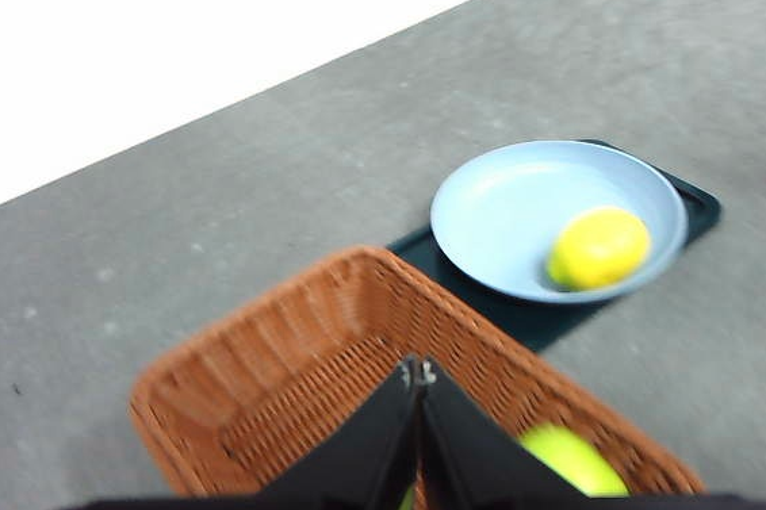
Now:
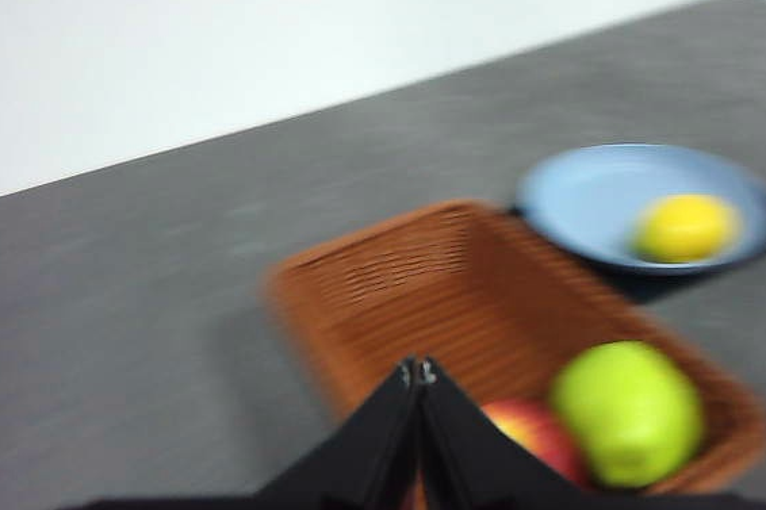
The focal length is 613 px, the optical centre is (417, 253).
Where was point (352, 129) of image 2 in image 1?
[224, 147]
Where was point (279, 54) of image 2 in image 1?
[121, 70]
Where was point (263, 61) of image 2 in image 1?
[103, 80]
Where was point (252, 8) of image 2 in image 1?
[76, 22]
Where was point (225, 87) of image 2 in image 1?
[61, 117]
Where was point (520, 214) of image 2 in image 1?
[425, 240]
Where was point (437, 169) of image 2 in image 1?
[327, 191]
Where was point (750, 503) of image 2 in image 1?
on the gripper
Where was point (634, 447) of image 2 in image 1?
out of view
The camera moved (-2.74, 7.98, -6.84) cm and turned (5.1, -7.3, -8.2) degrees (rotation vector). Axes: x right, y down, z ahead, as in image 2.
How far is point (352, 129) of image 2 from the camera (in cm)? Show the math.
Match in image 1: (224, 147)
Lens distortion: small
Corrected for the turn = (224, 147) rotated by (-5.1, 7.3, 8.2) degrees = (321, 185)
Shift in y = 185 - 129 = 56 px
Pixels from centre = 185 - 253 = -68 px
Depth = (focal length · move down - pixels from centre · move ahead) / shift = (613 · 7.98 - (-68) · (-6.84)) / 56 = (4891.74 - 465.12) / 56 = 4426.62 / 56 = 79.0 cm
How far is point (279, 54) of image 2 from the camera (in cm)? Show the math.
Match in image 1: (121, 70)
Lens distortion: small
Corrected for the turn = (121, 70) rotated by (-5.1, 7.3, 8.2) degrees = (240, 103)
Shift in y = 103 - 54 = 49 px
Pixels from centre = 103 - 253 = -150 px
Depth = (focal length · move down - pixels from centre · move ahead) / shift = (613 · 7.98 - (-150) · (-6.84)) / 49 = (4891.74 - 1026) / 49 = 3865.74 / 49 = 78.9 cm
